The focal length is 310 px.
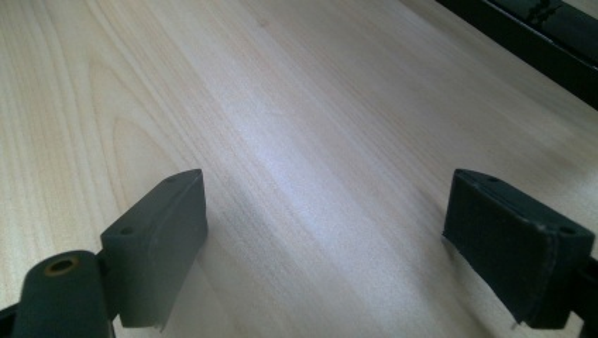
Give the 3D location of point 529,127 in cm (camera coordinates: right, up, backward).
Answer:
(9.2, 1.7, -12.1)

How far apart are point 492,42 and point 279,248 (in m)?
0.138

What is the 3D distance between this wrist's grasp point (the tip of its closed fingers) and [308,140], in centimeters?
2.2

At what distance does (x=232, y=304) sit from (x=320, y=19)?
137 millimetres

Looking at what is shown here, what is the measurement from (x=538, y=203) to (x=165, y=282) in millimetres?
84

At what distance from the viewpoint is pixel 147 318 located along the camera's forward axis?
0.064 meters

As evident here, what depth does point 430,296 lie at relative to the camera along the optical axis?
92 mm

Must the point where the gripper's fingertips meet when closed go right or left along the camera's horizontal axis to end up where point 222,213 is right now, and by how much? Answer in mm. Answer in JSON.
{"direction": "left", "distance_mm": 35}

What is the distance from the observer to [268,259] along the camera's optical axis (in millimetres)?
99

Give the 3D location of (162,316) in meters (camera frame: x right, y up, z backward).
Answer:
(-0.029, -0.032, -0.066)

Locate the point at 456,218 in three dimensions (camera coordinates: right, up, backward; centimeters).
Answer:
(4.4, -1.4, -8.4)

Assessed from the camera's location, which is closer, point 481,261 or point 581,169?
point 481,261

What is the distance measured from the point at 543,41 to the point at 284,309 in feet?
0.492

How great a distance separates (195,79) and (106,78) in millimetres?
41

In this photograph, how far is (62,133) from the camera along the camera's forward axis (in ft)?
0.407

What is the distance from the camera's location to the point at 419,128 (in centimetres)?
12.2

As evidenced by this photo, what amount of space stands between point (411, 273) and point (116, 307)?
8.0 cm

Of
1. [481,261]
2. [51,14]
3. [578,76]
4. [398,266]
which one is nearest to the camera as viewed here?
[481,261]

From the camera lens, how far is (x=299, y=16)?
157 mm

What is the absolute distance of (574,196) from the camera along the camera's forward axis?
0.350ft

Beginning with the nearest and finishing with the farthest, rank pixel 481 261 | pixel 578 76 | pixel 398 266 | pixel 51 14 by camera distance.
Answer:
1. pixel 481 261
2. pixel 398 266
3. pixel 578 76
4. pixel 51 14

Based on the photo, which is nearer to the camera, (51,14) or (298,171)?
(298,171)

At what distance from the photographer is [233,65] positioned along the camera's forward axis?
0.140 metres

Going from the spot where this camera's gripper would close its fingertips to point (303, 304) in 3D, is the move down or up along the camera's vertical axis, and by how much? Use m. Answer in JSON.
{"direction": "down", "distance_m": 0.033}

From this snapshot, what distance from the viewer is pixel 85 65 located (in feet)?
0.466

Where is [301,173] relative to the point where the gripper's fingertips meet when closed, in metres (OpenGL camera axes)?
(-0.008, 0.007, -0.001)

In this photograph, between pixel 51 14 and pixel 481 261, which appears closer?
pixel 481 261
